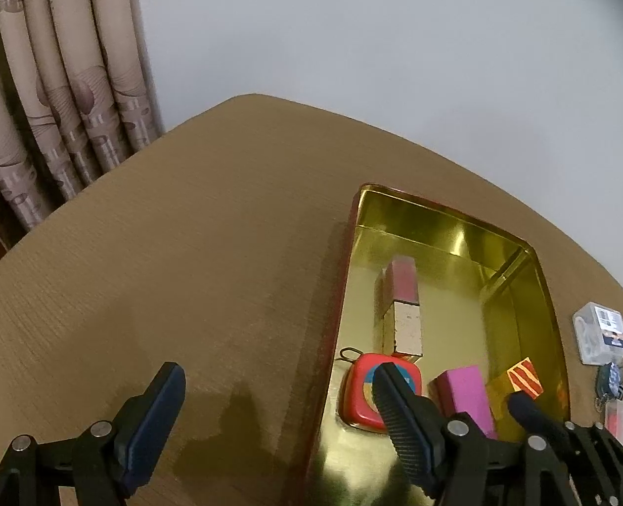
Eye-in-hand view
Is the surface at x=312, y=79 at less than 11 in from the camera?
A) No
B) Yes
A
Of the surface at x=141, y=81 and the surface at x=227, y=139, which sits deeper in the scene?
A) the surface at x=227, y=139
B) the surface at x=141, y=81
B
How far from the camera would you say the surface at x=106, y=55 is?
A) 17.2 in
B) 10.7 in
A
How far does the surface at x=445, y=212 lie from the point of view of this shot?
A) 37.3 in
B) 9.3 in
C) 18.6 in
B
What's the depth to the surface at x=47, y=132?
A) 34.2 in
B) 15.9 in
B
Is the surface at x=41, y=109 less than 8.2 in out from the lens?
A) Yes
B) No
B
